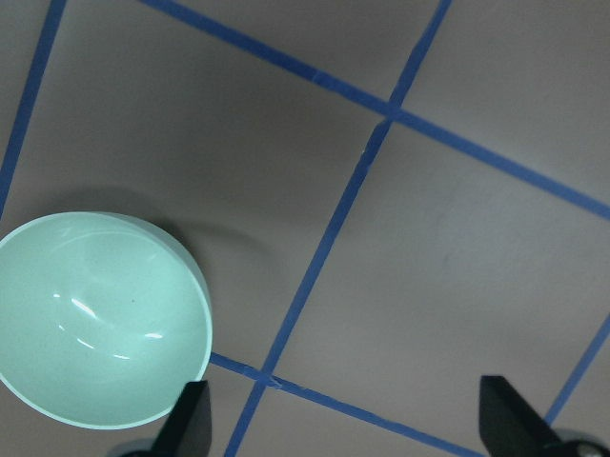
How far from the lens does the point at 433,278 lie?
1.128ft

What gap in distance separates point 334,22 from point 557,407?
1.171 ft

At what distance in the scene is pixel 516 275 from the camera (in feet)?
1.129

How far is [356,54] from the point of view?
0.306 m

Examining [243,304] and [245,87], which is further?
[243,304]

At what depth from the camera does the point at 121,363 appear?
0.338 m

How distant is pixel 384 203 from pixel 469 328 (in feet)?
0.410

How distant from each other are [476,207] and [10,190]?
0.346m

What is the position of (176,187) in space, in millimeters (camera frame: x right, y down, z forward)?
(-96, -32, 326)

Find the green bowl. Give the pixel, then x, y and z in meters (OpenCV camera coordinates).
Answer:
(96, 319), at (-0.161, 0.068, 0.337)

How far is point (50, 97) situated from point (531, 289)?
0.385 meters

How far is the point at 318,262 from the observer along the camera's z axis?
13.38 inches

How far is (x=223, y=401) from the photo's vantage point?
367mm

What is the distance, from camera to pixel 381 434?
0.376 m

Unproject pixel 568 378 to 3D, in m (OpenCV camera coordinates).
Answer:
(0.216, 0.123, 0.366)

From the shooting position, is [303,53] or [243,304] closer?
[303,53]

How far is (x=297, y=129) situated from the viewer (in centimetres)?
31.7

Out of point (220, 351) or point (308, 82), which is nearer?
point (308, 82)
